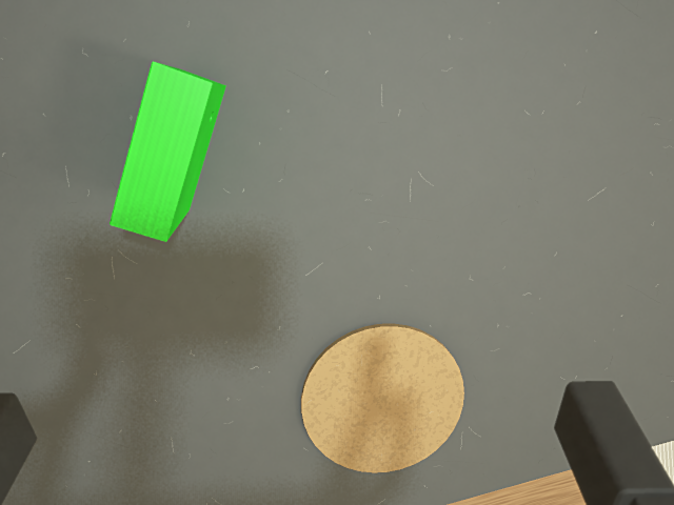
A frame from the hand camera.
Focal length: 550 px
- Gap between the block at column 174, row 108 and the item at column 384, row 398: 101 millimeters
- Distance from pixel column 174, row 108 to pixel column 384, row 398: 188 millimeters
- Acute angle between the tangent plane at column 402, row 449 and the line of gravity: 90°
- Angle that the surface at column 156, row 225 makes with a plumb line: 90°
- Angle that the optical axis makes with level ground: 73°
